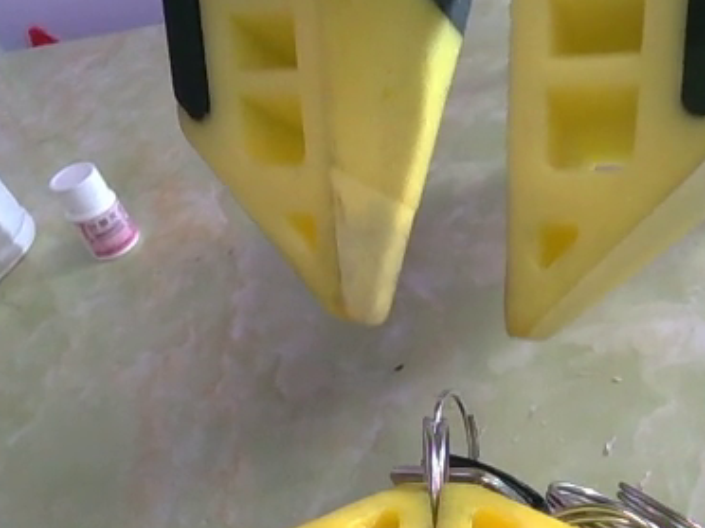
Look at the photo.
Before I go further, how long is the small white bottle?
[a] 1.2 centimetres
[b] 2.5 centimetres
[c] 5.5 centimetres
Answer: [c] 5.5 centimetres
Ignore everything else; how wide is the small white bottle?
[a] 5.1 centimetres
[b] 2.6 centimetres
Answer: [b] 2.6 centimetres
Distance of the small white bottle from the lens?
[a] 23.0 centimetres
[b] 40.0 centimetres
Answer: [b] 40.0 centimetres
